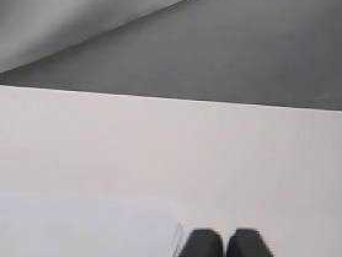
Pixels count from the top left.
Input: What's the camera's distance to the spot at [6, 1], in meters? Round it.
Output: 1.06 m
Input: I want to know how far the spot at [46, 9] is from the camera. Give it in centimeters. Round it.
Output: 105 cm
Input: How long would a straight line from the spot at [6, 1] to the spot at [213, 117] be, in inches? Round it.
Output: 21 in
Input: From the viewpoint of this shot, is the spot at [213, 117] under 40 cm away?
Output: no
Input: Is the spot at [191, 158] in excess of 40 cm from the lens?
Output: yes
